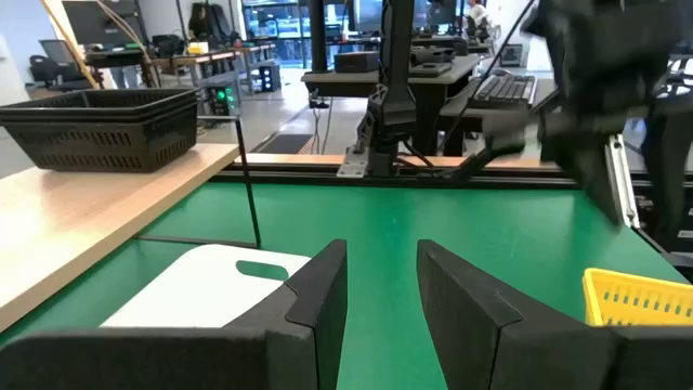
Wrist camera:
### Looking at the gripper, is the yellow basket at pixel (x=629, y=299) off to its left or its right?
right

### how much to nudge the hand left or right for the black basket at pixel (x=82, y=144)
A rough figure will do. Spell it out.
left: twenty-seven centimetres

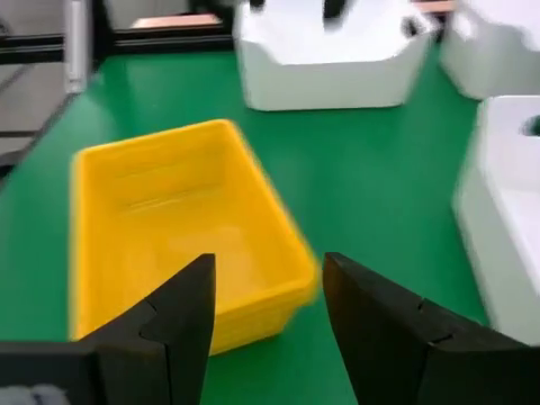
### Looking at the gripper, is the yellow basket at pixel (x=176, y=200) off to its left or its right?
left

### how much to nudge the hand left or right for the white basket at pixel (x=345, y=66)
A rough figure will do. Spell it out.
right: ten centimetres

